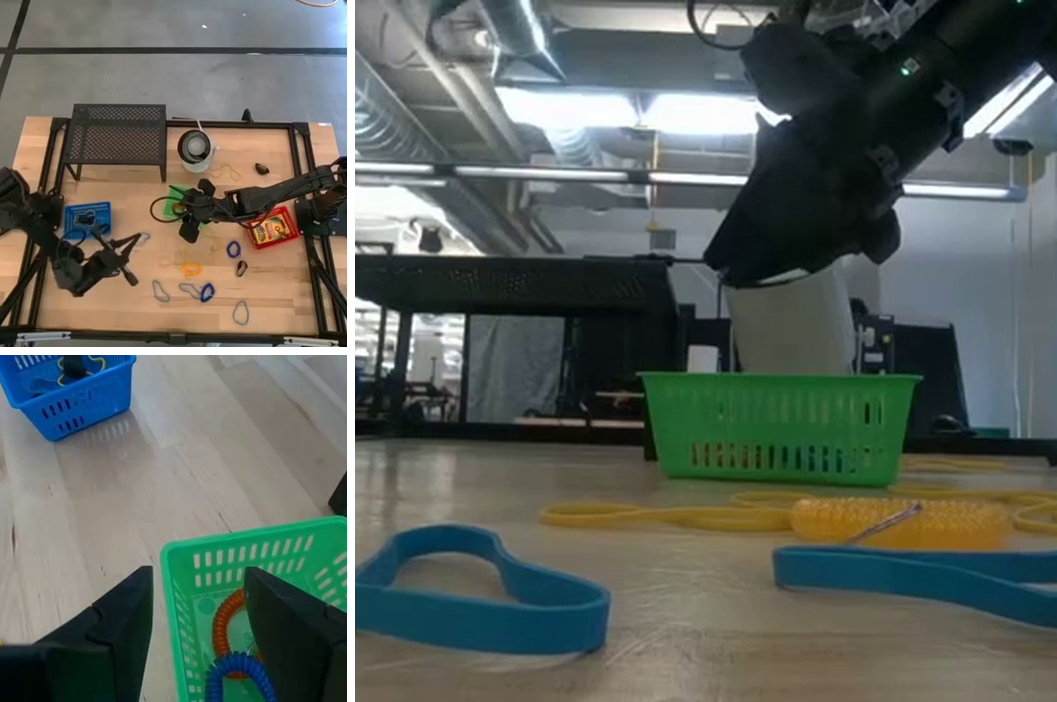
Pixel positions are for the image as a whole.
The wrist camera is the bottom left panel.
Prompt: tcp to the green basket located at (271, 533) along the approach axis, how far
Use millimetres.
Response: 72 millimetres.

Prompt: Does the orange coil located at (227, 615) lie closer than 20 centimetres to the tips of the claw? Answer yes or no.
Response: Yes.

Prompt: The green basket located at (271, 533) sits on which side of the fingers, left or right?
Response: Right.

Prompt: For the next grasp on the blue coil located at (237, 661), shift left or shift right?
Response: Right.

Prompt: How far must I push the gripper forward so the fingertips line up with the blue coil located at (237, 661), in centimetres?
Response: 4.1 centimetres.

